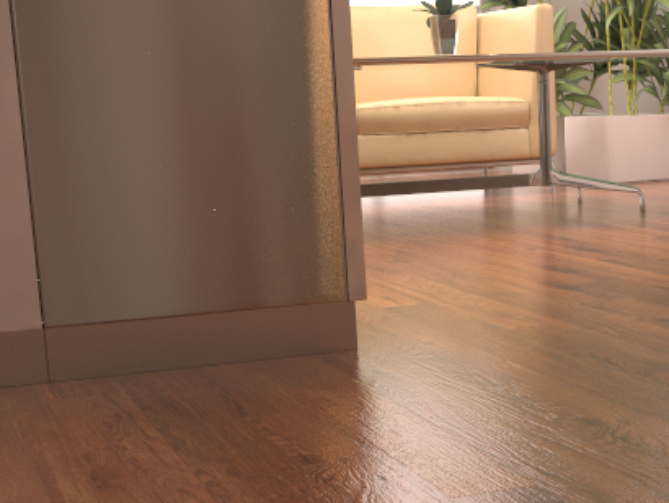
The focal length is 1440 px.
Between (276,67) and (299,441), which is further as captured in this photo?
(276,67)

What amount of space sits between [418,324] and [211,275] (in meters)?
0.53

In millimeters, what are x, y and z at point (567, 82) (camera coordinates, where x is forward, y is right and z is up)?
(7161, 1154, 837)

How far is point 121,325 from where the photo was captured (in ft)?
8.17

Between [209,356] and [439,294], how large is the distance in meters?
0.86

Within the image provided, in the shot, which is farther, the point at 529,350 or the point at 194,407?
the point at 529,350

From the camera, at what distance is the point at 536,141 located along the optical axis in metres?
6.18

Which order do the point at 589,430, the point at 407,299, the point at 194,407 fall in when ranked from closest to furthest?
the point at 589,430
the point at 194,407
the point at 407,299

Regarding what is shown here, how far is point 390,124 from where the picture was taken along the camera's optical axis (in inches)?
236

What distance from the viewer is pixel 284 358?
2.56 m

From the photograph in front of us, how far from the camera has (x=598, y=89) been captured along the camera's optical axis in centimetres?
816

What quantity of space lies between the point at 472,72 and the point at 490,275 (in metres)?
3.29

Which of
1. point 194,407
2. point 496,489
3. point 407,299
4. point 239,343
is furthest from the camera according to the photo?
point 407,299

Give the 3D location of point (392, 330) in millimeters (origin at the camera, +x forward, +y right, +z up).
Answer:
(2797, 112, -153)

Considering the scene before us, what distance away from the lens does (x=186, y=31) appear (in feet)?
8.06

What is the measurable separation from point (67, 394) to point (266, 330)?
15.0 inches

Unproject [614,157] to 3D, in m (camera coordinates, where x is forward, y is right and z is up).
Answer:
(6.57, 1.28, 0.43)

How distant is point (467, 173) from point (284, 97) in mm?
5520

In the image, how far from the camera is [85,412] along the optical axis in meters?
2.20

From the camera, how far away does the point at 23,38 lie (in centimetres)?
240

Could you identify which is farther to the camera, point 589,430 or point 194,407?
point 194,407

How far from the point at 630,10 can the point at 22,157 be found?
14.7 feet

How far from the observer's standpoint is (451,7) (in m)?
5.08
